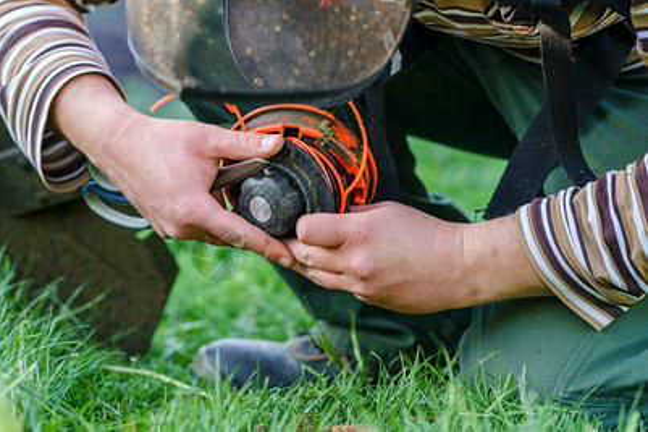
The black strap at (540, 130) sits 1.33 m from the camera.
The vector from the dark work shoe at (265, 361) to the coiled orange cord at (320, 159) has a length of 0.35 m.
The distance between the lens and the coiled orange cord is 1.23 m.
